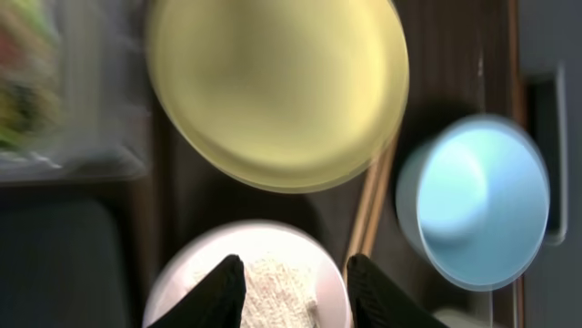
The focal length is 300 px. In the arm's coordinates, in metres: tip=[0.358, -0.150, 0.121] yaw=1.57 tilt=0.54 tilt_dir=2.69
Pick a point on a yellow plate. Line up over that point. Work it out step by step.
Yellow plate: pixel (279, 72)
Going straight down, the gripper lands at: (247, 214)
Error right in the image ≈ 0.023 m
Error up in the image ≈ 0.109 m
Image right, in the arm's axes = (cos(yaw), sin(yaw)) = (cos(1.57), sin(1.57)) = (0.001, 1.000)
Image up, in the arm's axes = (-sin(yaw), cos(yaw)) = (-1.000, 0.001)
Move = error right × image right + error up × image up = 0.023 × (0.001, 1.000) + 0.109 × (-1.000, 0.001) = (-0.109, 0.023) m
New position = tip + move = (0.358, -0.150) + (-0.109, 0.023) = (0.249, -0.127) m
Distance to move = √((-0.109)² + 0.023²) = 0.111 m
Lined up already (within 0.02 m)? 0.111 ≥ 0.02, so no
